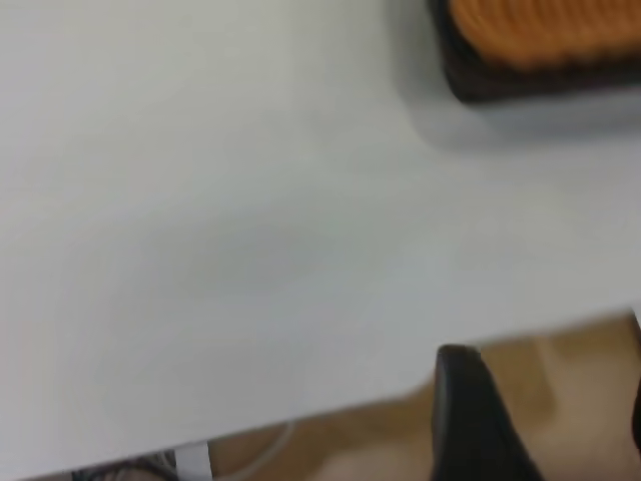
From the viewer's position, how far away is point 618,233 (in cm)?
50.9

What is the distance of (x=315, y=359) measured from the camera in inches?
18.11

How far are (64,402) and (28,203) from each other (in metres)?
0.161

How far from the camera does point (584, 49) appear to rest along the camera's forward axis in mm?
417

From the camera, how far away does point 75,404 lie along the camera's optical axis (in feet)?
1.447

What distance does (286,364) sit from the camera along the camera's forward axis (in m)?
0.457

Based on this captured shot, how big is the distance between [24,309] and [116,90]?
198mm

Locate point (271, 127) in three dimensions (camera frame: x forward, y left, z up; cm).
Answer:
(52.5, 4.7, 10.3)

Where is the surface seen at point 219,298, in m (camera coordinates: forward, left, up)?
(0.472, 0.083, -0.039)

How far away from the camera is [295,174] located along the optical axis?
51.1cm

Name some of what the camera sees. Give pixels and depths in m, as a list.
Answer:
- baskets [541, 54]: 0.417 m

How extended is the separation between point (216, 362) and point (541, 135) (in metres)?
0.334

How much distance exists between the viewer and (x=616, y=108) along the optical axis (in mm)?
550

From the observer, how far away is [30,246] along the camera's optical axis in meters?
0.479

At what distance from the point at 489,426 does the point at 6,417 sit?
0.434 m
